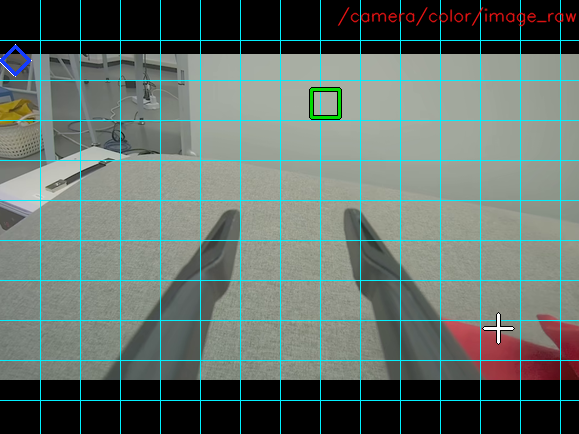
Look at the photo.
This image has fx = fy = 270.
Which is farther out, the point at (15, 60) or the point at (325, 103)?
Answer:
The point at (15, 60).
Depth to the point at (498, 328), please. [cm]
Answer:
26.4 cm.
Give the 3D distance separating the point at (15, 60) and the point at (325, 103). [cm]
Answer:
257.0 cm.
